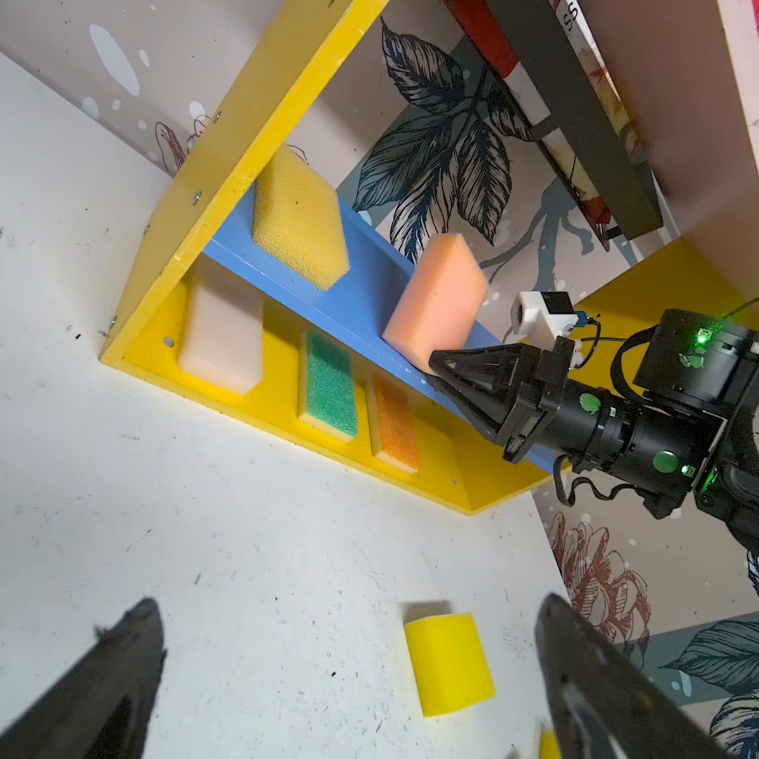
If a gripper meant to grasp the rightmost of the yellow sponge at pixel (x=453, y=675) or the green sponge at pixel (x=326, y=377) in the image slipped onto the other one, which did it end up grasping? the green sponge
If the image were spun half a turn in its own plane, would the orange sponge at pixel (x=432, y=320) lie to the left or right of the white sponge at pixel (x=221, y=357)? left
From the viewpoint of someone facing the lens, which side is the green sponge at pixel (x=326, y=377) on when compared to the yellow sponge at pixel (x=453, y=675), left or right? right
